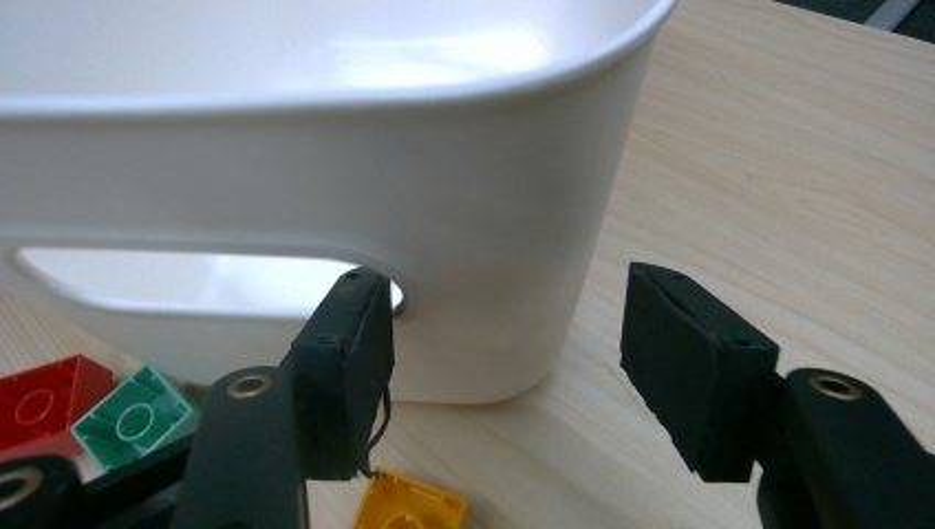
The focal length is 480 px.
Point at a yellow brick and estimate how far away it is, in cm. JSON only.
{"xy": [413, 503], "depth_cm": 15.3}
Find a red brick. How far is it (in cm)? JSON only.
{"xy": [51, 391], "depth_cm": 17.9}
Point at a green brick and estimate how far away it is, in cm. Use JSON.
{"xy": [133, 417], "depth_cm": 17.2}
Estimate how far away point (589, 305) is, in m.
0.204
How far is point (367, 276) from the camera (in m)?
0.092
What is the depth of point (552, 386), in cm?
18.7
